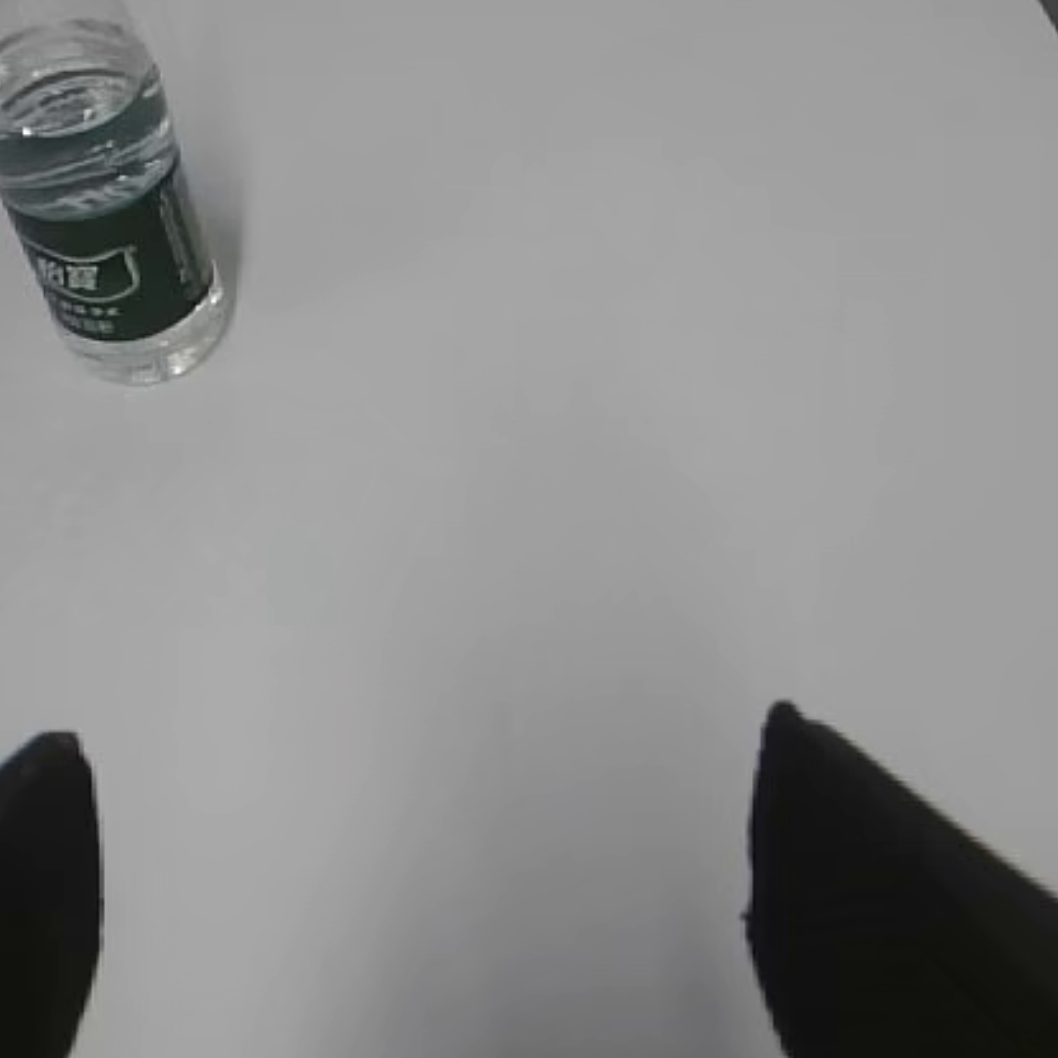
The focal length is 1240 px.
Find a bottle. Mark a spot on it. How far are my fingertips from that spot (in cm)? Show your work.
Where the fingertips would meet: at (423, 800), depth ≈ 12.1 cm
Bottle: at (59, 90), depth ≈ 35.6 cm
Forward = object depth - fingertip depth = 35.6 - 12.1 = 23.5 cm
Right of the fingertips ≈ -10.5 cm
Down from the fingertips ≈ -15.3 cm
Straight-line distance = √(forward² + right² + down²) = √(23.5² + (-10.5)² + (-15.3)²) = 29.9 cm
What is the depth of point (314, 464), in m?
0.42
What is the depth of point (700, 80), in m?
0.53
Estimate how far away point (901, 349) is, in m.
0.43
